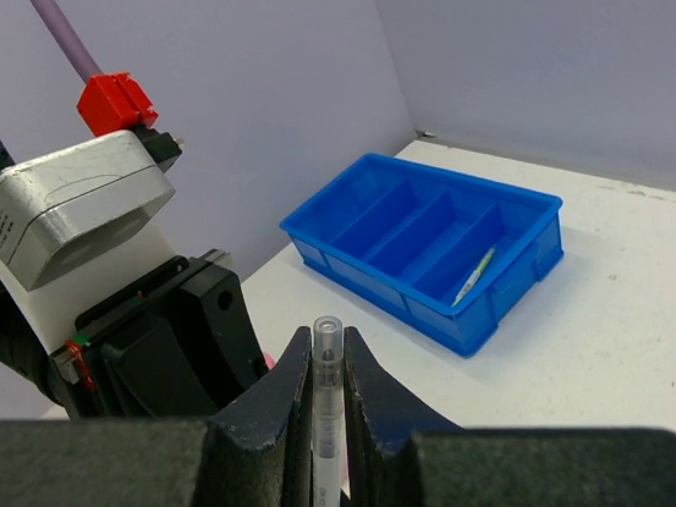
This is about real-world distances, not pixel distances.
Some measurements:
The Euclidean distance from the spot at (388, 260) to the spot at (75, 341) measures 511 millimetres.
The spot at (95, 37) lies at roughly 608 millimetres from the camera.
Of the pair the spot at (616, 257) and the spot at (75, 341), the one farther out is the spot at (616, 257).
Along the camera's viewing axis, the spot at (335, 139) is 881 millimetres out.
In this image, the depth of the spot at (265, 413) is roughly 83 millimetres.
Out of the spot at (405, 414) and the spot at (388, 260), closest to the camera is the spot at (405, 414).
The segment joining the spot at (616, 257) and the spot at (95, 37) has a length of 687 millimetres.
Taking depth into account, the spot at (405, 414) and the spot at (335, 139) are 833 millimetres apart.
